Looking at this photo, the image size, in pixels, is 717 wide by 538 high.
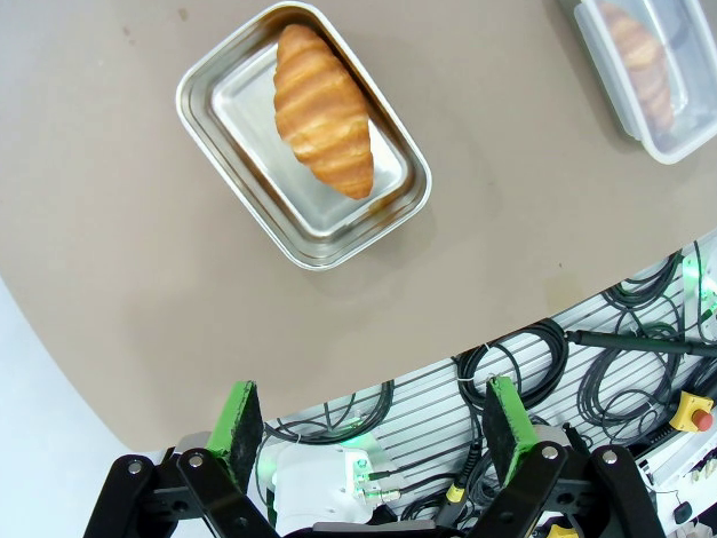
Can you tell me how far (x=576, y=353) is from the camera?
589 mm

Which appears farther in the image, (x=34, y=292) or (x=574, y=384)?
(x=574, y=384)

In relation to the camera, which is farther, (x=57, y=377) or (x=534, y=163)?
(x=57, y=377)

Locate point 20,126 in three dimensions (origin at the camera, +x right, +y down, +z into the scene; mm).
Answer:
(-355, -151, 310)

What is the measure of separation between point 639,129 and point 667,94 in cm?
6.8

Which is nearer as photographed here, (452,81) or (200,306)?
(452,81)

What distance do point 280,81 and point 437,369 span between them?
44.8cm

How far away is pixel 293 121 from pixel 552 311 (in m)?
0.316

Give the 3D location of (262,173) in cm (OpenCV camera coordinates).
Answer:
(-8.2, -8.2, 34.2)

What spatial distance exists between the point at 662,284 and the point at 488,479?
0.455 metres

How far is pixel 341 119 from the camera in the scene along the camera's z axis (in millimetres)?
283

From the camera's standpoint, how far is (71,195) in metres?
0.343

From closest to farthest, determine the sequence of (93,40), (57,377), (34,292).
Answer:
(93,40), (34,292), (57,377)

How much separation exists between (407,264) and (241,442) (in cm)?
28.7

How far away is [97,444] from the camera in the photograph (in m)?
0.598

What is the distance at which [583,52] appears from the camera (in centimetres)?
29.6

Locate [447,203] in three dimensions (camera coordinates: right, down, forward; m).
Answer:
(0.078, -0.058, 0.355)

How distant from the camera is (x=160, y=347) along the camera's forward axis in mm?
413

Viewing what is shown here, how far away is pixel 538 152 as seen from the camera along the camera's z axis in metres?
0.336

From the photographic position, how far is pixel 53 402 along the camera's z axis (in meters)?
0.529

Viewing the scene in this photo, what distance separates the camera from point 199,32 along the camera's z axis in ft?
0.956

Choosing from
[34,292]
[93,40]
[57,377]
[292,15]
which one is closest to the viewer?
[292,15]

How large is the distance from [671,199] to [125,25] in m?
0.568
